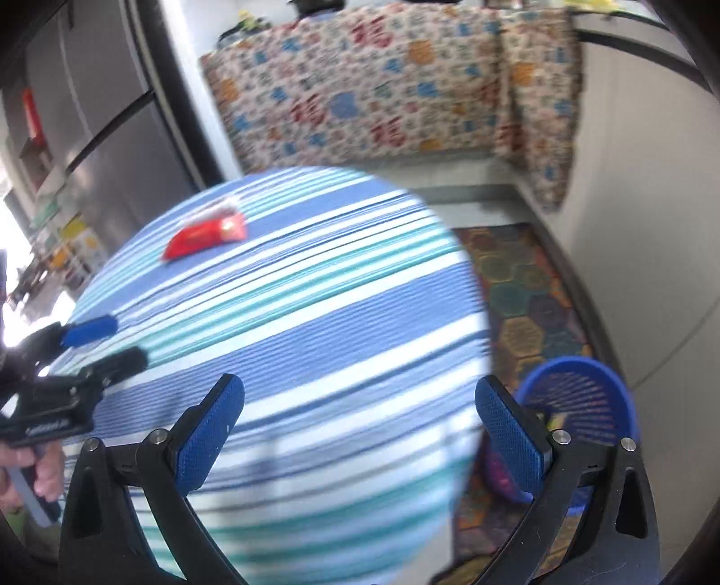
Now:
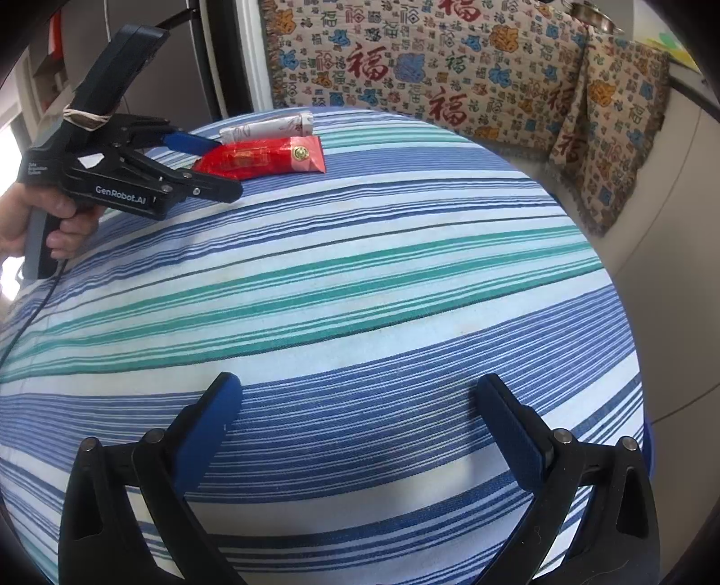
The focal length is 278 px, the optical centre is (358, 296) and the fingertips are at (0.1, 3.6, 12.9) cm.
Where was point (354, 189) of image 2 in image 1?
[260, 246]
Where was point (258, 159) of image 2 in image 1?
[204, 238]
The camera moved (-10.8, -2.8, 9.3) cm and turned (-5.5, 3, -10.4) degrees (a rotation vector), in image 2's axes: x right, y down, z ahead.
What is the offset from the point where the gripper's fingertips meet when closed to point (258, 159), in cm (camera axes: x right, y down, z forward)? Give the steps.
In image 1: (204, 238)
Lens distortion: too large to triangulate
Depth by eye ≈ 18.9 cm
Right of the camera ≈ -7.9 cm
Down from the camera ≈ -10.8 cm
Offset = (right, down, depth) - fingertips = (-7.9, -10.8, 18.9) - (0.1, 3.6, 12.9) = (-8.0, -14.4, 6.0) cm
If I closed now, would that point be between the fingertips? no
